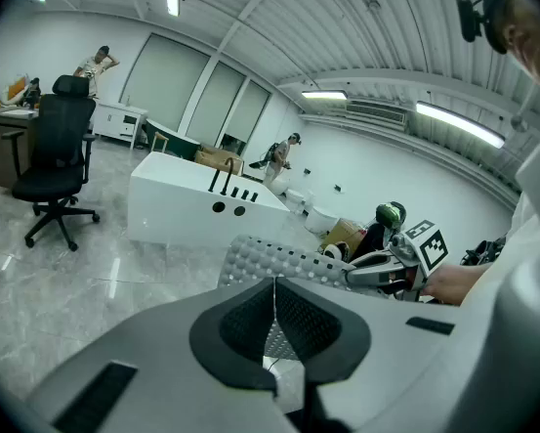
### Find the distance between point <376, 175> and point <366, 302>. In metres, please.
3.477

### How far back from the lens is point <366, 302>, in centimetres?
6.7

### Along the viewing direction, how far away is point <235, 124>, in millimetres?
3411

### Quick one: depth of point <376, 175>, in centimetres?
262.5

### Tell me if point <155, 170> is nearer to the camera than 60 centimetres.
No

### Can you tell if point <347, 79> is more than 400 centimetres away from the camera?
No

